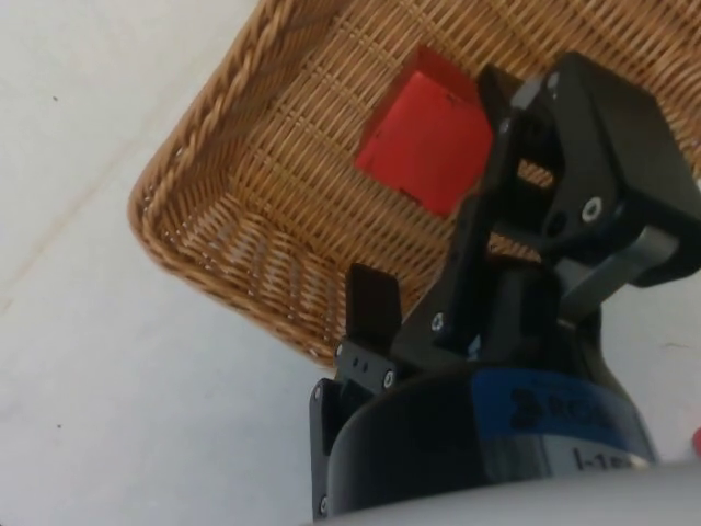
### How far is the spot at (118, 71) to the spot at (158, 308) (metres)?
0.157 metres

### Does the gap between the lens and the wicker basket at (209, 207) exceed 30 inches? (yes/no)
no

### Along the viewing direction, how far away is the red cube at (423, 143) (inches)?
11.4 inches

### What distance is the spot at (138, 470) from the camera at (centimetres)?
53.8 centimetres

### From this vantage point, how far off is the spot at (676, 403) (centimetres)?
43.7 centimetres

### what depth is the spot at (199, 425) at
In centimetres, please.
50.0 centimetres

